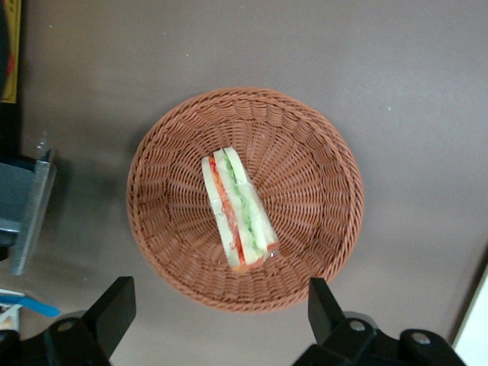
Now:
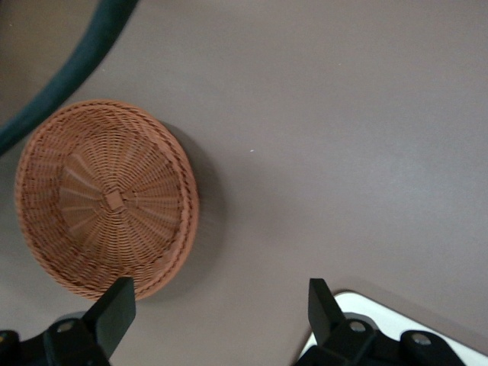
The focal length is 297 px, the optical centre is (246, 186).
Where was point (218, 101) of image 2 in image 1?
[340, 59]
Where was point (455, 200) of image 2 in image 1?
out of view
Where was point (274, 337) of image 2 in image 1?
[439, 293]
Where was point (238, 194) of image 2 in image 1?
[380, 160]
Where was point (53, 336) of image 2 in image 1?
on the gripper
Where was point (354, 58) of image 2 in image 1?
out of view
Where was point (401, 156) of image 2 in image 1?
out of view
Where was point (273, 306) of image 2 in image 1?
[434, 264]
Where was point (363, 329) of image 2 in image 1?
on the gripper
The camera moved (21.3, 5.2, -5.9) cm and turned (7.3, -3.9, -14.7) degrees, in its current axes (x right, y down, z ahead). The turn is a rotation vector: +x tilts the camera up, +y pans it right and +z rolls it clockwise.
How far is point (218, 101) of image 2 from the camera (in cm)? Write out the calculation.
In image 1: (340, 59)
Lens distortion: small
Corrected for the turn = (340, 59) rotated by (-7.3, 3.9, 14.7) degrees = (383, 128)
Shift in x = 383 - 218 = 165 px
Pixels from centre = 383 - 246 = 137 px
Depth = (focal length · move right - pixels from centre · move ahead) / shift = (297 · 21.3 - 137 · (-5.9)) / 165 = (6326.1 - (-808.3)) / 165 = 7134.4 / 165 = 43.2 cm
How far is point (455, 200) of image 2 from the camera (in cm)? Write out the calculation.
In image 1: out of view, so can't triangulate
Depth by eye ≈ 38.2 cm
